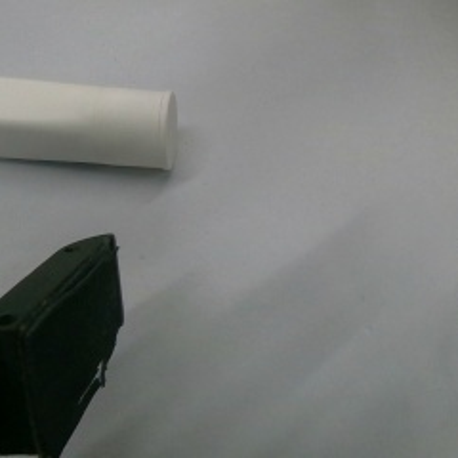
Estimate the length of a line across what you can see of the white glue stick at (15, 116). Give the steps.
True span ≈ 2.4 cm
Opposite edges: (12, 157), (18, 79)
Span in the image = √((18 - 12)² + (157 - 79)²) = 78 px
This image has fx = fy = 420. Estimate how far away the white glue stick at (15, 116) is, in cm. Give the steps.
Distance = focal length × true span / span in the image = 420 × 2.4 / 78 = 12.9 cm
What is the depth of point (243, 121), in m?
0.16
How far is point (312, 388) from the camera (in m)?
0.12
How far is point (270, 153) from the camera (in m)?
0.15
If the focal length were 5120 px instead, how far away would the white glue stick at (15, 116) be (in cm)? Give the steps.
Distance = focal length × true span / span in the image = 5120 × 2.4 / 78 = 157.5 cm
